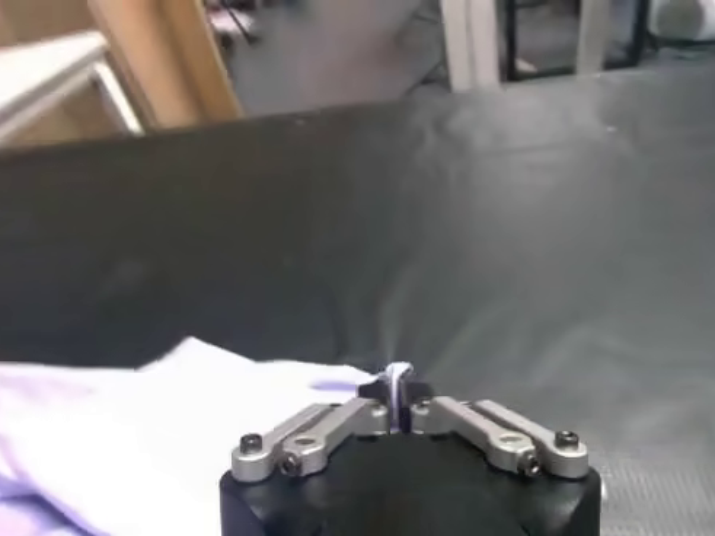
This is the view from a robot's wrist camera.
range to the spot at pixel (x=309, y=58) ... 3214 millimetres
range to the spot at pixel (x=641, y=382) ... 212 millimetres
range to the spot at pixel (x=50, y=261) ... 401 millimetres
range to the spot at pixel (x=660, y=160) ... 324 millimetres
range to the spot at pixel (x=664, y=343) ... 224 millimetres
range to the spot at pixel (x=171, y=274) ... 353 millimetres
